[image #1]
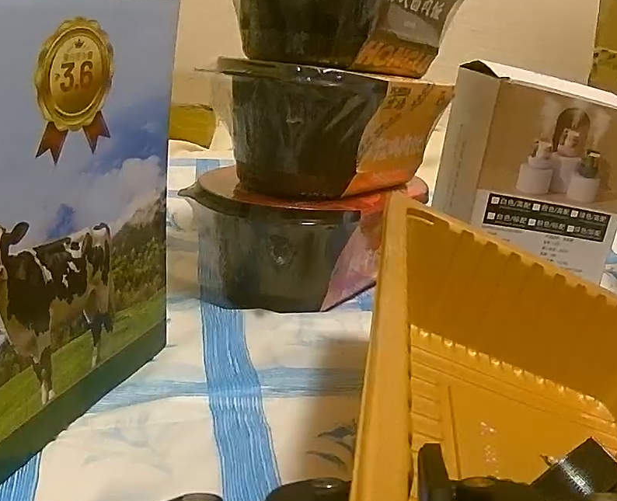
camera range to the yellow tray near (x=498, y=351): 33cm.
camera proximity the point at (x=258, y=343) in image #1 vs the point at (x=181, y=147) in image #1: The point at (x=258, y=343) in image #1.
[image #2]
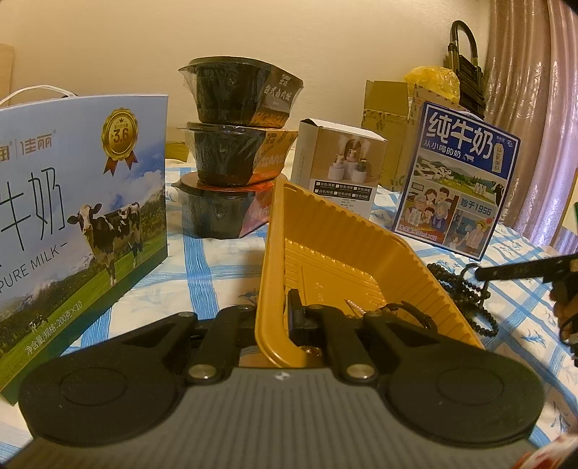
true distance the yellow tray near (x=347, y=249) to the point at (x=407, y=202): 24cm.
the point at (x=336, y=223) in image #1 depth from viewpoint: 37cm.
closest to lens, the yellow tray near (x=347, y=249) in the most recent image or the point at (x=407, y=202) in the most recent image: The yellow tray near (x=347, y=249) in the most recent image.
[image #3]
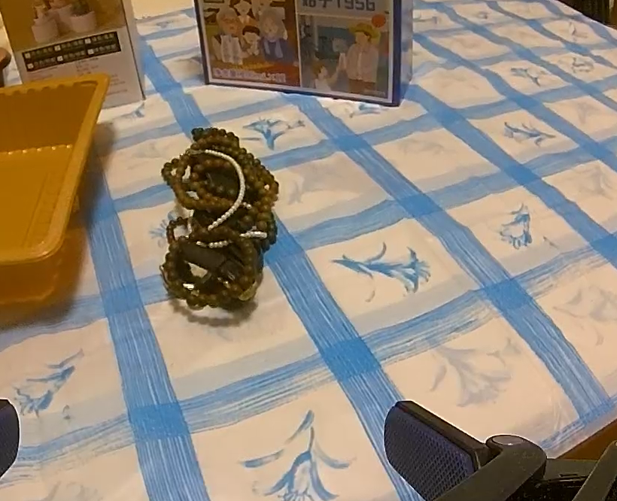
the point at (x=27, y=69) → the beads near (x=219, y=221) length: 35cm.
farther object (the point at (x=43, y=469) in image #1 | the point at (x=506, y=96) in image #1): The point at (x=506, y=96) in image #1.
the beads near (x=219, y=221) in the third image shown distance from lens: 39cm.
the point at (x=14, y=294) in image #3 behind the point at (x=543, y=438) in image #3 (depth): 8cm.
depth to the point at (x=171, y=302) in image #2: 26cm.
